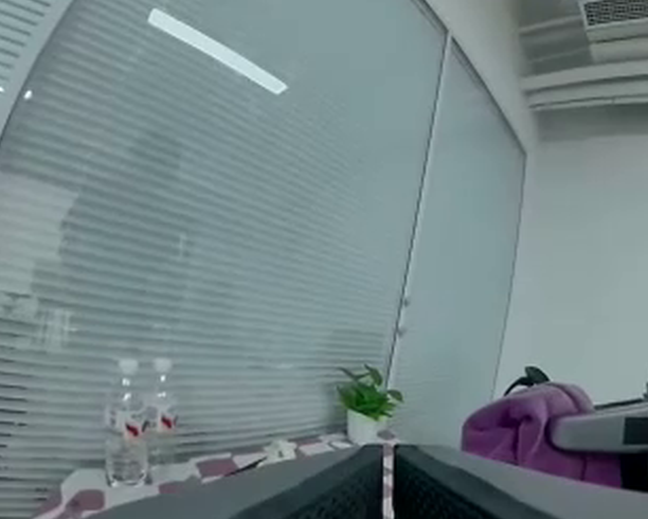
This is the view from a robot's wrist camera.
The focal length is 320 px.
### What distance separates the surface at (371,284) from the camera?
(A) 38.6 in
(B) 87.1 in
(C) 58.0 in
(A) 38.6 in

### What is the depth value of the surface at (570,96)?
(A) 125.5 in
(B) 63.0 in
(B) 63.0 in

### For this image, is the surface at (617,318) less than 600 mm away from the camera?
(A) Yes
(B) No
(B) No

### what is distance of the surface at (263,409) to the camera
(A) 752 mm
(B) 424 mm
(A) 752 mm

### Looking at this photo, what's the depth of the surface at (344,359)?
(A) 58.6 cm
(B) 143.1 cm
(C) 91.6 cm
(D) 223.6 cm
(C) 91.6 cm

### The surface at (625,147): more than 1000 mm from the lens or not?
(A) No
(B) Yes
(B) Yes

